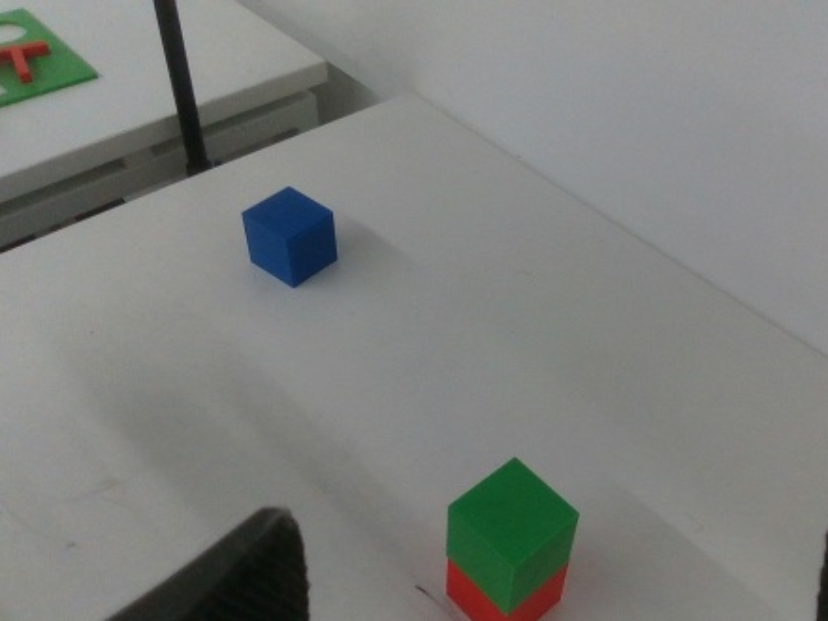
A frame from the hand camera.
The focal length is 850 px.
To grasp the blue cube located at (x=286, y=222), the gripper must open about 8 centimeters.
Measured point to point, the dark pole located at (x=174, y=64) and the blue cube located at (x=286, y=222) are 25 centimeters apart.
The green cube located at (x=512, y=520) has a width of 7 centimeters.
